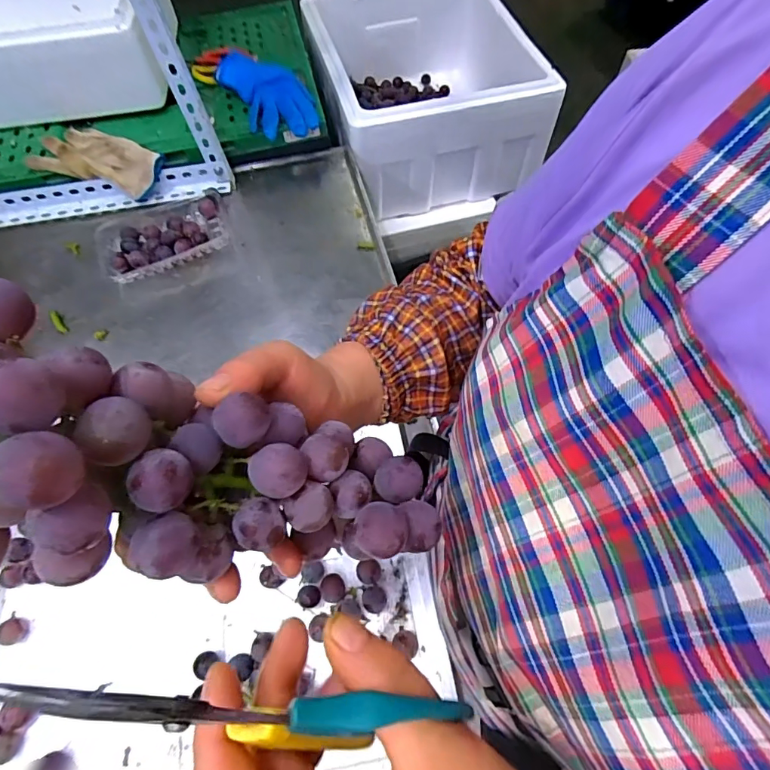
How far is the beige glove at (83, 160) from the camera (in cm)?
71.1
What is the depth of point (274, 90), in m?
0.701
